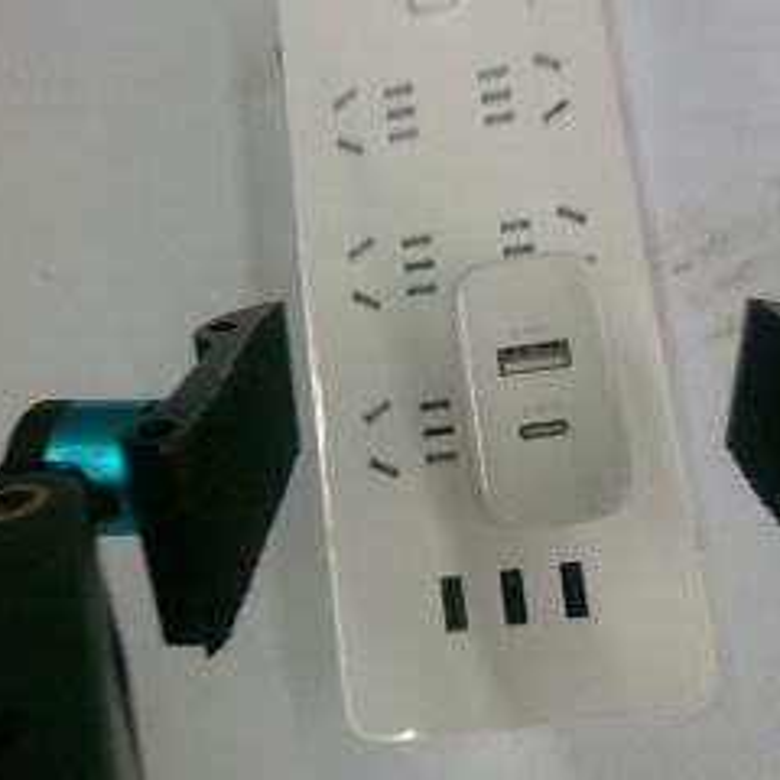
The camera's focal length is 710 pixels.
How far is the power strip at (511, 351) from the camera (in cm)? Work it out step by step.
True span ≈ 8.5 cm
Opposite edges: (312, 373), (658, 335)
Apparent span = √((658 − 312)² + (373 − 335)²) = 348 px
Depth = focal length × true span ÷ apparent span = 710 × 8.5 ÷ 348 = 17.3 cm
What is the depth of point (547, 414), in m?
0.17
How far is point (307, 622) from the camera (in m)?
0.20
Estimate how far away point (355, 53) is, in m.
0.19
